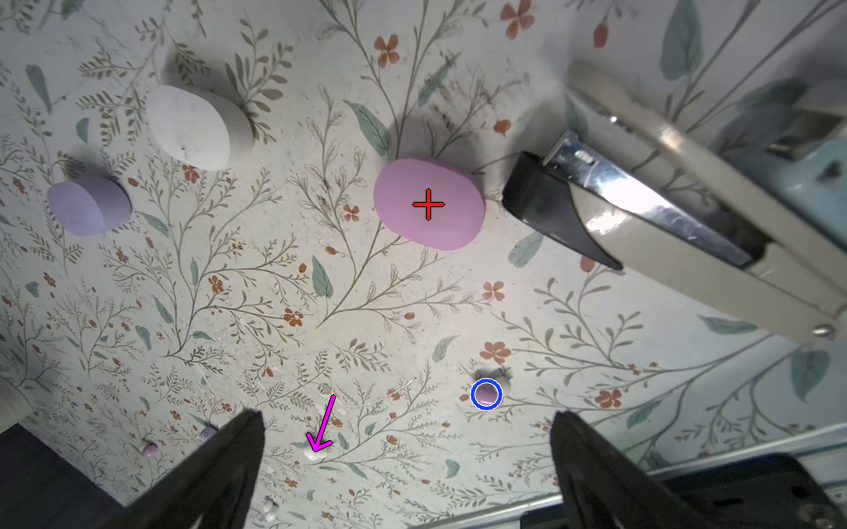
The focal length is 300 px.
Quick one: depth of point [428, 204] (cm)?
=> 15.2 centimetres
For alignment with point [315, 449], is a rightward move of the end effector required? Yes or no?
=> no
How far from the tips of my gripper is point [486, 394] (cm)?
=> 13.1 centimetres
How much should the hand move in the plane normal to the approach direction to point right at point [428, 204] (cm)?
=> right by 0.8 centimetres / up by 4.3 centimetres
